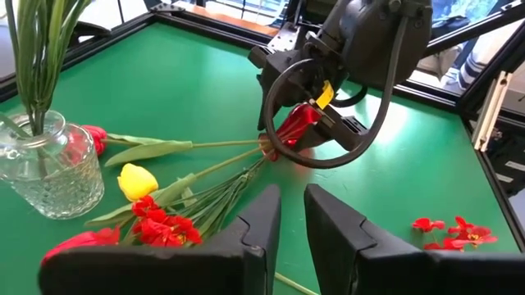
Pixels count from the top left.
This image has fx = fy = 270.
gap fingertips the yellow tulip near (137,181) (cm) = 23.2
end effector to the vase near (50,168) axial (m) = 0.102
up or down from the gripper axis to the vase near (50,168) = down
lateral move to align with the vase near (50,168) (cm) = left 18.8
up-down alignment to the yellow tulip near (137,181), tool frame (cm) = down 7.5
